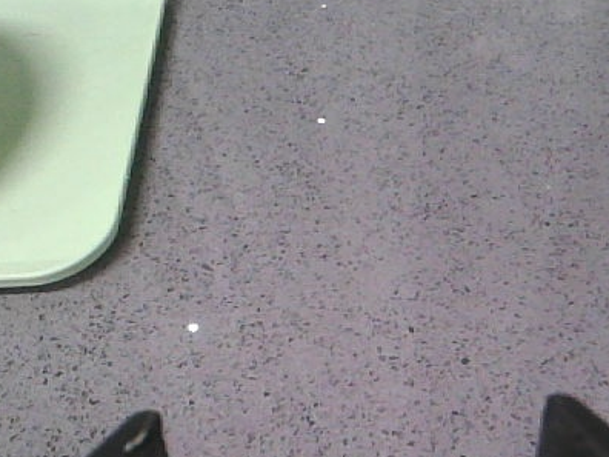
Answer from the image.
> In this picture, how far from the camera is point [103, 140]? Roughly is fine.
41 centimetres
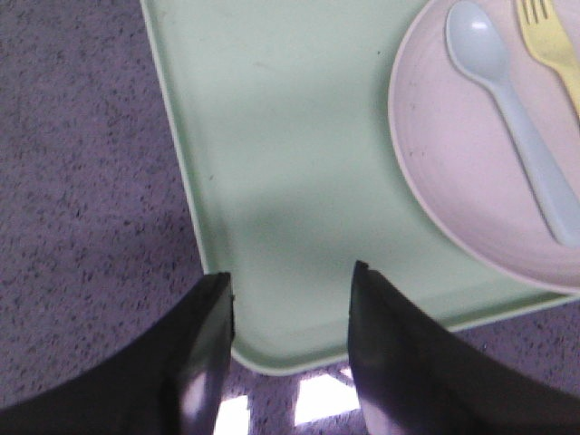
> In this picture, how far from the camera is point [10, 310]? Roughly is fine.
25 centimetres
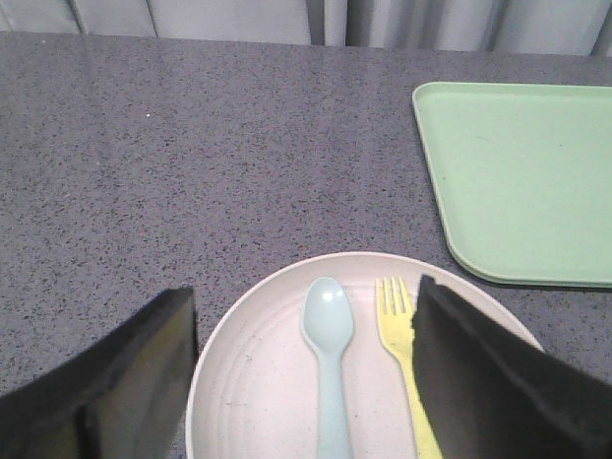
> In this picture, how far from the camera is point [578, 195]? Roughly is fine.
41 centimetres
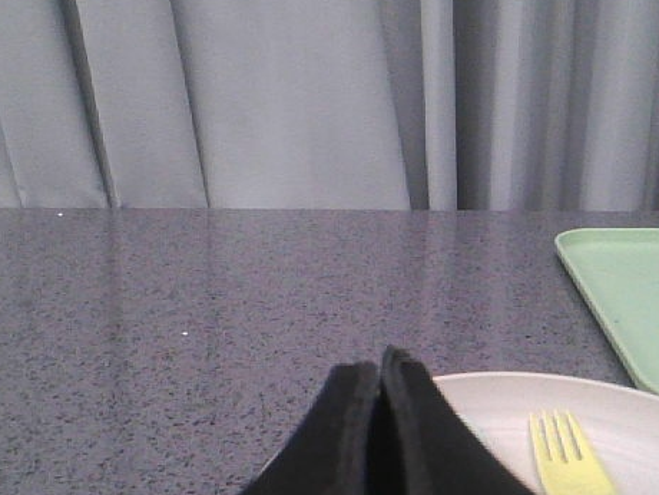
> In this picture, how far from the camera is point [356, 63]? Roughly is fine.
62 centimetres
